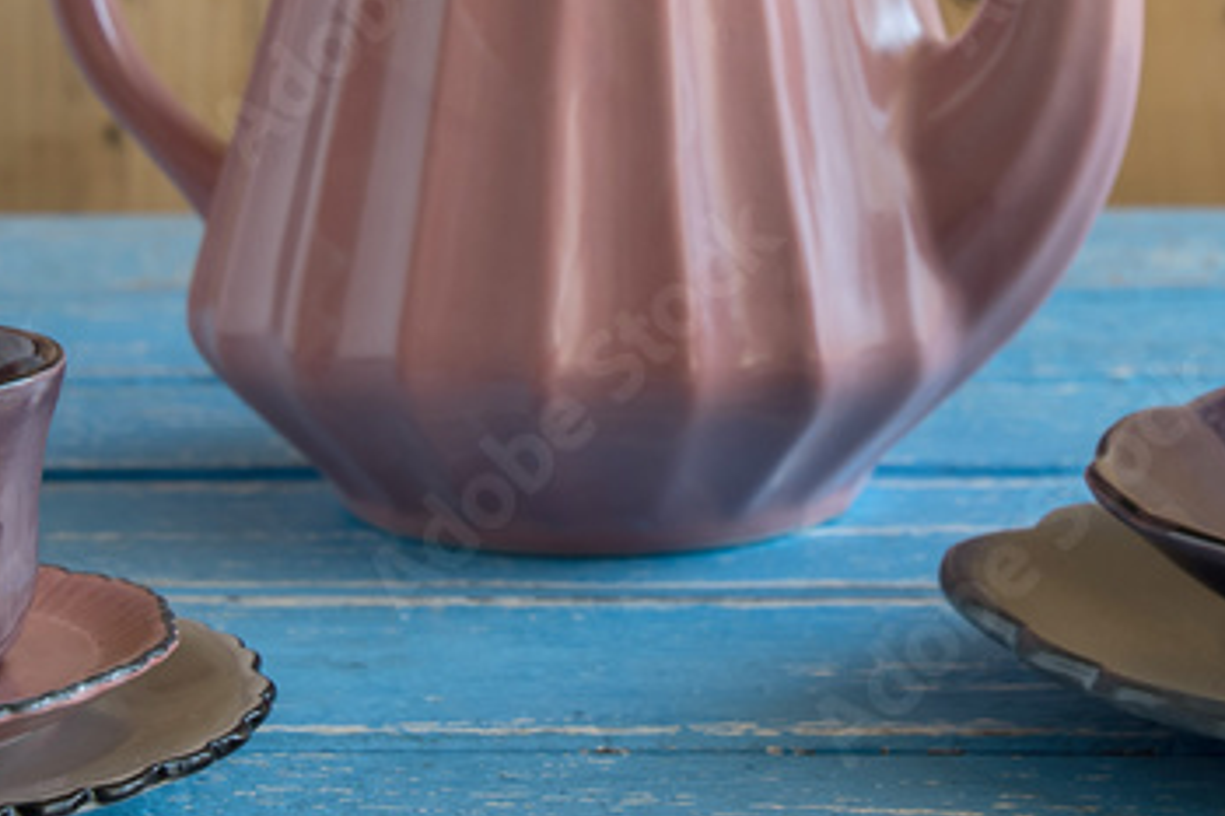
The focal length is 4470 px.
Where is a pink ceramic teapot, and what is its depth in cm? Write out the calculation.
Pixel: (624, 113)
Edges: (141, 134), (1128, 82)
Apparent size = √((1128 − 141)² + (134 − 82)²) = 988 px
True size ≈ 16.6 cm
Distance = focal length × true size / apparent size = 4470 × 16.6 / 988 = 75.1 cm
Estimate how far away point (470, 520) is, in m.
0.752
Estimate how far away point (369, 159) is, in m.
0.746
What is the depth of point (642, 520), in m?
0.748
